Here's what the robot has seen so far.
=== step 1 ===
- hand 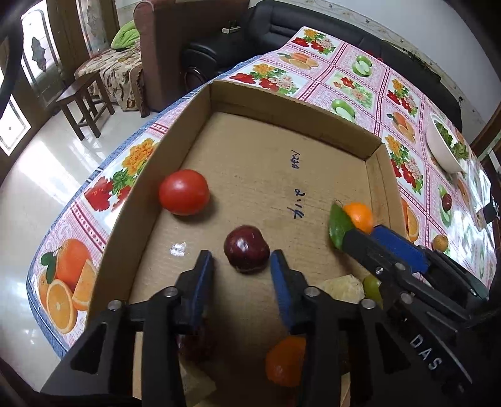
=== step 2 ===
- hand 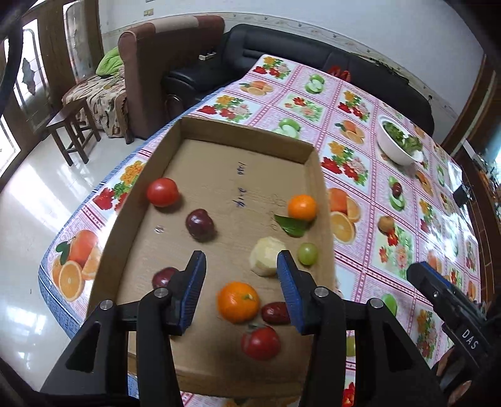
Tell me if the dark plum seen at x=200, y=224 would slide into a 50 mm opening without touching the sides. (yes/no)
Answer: Yes
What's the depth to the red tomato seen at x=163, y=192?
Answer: 190 mm
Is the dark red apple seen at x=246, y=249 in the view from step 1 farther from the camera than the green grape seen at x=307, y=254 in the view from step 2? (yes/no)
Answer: No
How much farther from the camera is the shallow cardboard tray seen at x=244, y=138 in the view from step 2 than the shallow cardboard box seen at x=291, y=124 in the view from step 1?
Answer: 78 mm
